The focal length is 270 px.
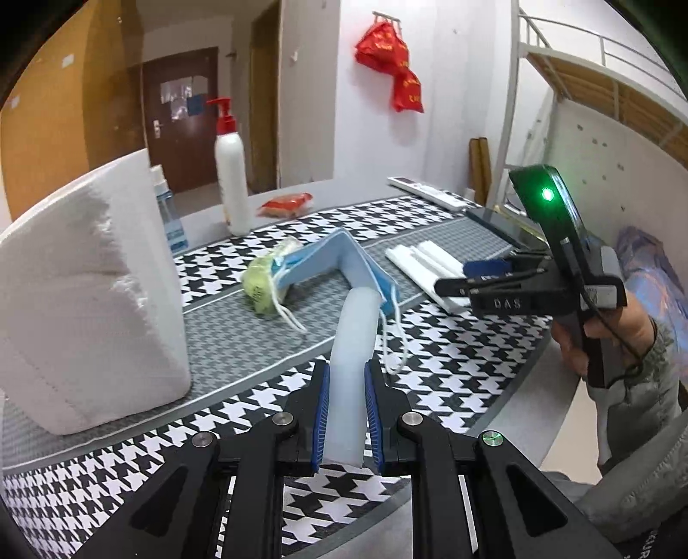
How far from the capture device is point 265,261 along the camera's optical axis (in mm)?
237

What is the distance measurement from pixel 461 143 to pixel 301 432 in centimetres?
235.6

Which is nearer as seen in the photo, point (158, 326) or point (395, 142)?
point (158, 326)

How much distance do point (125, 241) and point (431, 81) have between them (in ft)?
6.434

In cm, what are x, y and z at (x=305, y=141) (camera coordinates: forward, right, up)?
(149.1, -26.8, 102.4)

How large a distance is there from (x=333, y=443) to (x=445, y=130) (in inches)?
83.84

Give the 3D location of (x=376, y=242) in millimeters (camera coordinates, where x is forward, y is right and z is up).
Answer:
(348, 41, 76)

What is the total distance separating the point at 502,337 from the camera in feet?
0.734

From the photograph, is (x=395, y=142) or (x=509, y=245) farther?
(x=395, y=142)

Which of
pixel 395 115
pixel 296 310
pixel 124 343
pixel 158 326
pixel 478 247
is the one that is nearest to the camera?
pixel 124 343

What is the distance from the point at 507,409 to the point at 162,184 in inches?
17.88

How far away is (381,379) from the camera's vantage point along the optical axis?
0.107 metres

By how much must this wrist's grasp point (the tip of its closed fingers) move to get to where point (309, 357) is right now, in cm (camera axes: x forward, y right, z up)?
(7.4, -2.9, -1.1)

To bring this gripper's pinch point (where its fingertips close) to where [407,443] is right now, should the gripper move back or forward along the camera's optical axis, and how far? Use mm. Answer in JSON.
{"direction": "back", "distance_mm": 59}

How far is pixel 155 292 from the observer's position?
14.6 centimetres

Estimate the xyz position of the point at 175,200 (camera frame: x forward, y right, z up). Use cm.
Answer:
(268.3, -216.3, 125.0)

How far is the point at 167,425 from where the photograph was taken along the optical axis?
0.145 meters

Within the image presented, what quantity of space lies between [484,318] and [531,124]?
2.381 m

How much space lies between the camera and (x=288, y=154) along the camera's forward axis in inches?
68.49

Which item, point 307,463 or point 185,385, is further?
point 185,385

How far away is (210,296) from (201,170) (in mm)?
3722

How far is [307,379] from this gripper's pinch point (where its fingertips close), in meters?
0.068

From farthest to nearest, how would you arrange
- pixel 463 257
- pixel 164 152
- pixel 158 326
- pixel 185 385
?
pixel 164 152 → pixel 463 257 → pixel 185 385 → pixel 158 326

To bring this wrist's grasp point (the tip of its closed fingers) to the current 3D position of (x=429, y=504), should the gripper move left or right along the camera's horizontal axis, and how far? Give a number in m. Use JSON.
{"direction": "right", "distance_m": 0.019}

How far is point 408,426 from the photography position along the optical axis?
2.92 inches

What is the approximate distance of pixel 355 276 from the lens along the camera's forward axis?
257 mm

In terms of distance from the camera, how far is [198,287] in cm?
26.6
